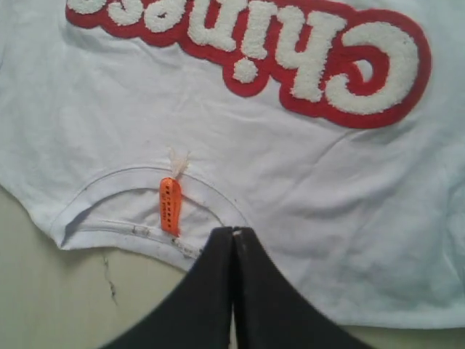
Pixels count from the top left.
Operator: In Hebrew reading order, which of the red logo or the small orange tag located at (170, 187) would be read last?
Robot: The small orange tag
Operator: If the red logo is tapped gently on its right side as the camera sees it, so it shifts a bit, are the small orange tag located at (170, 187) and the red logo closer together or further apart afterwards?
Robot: Closer together
